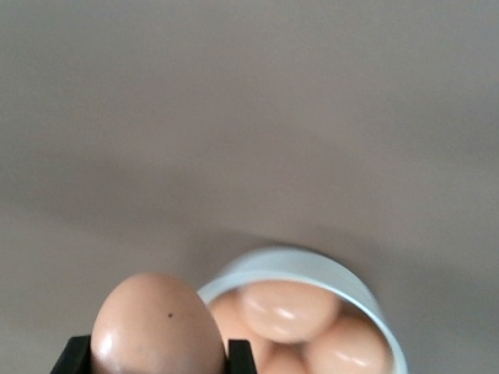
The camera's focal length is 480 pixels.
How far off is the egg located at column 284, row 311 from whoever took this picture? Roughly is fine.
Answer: approximately 24 centimeters
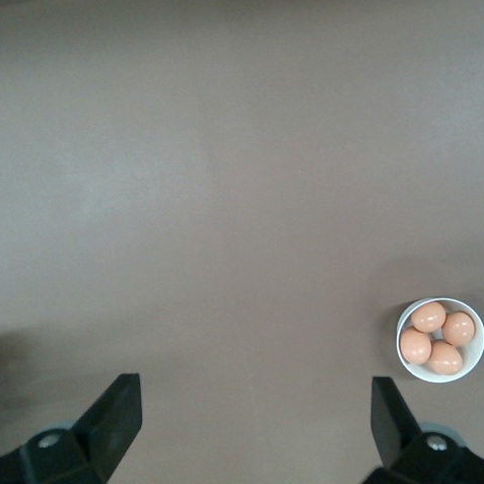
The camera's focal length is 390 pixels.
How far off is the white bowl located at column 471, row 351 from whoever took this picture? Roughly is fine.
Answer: approximately 53 centimeters
